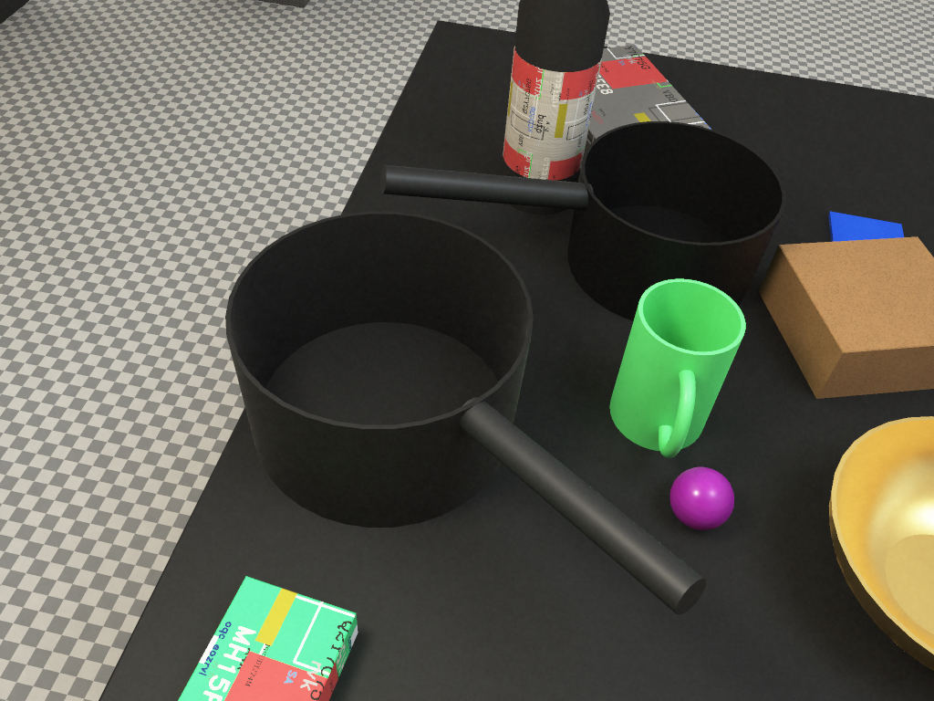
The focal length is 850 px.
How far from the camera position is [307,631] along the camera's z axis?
49.7 centimetres

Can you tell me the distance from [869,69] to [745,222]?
2.09 meters

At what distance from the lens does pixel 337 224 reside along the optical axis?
62.1 centimetres

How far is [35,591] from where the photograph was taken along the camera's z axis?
50.37 inches

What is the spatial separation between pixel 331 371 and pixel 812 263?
40.4 centimetres

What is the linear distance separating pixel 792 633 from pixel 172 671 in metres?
0.39

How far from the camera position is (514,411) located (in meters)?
0.59

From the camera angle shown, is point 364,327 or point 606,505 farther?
point 364,327

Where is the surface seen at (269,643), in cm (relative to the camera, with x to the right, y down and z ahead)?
(-11.4, 16.9, 49.1)

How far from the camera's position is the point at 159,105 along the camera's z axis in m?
2.17

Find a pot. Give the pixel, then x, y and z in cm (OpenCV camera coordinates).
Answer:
(403, 359), at (-5.0, 0.7, 67.7)

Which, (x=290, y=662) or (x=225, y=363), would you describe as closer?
(x=290, y=662)

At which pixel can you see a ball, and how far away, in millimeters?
(701, 498), 564 millimeters

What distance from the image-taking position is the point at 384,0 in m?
2.62

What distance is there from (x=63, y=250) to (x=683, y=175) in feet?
4.73

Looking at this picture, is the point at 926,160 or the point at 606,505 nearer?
the point at 606,505

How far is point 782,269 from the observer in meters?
0.72

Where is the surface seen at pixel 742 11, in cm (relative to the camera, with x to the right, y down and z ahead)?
(87.7, -108.1, 271.3)

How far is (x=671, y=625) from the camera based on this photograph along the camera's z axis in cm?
54.4
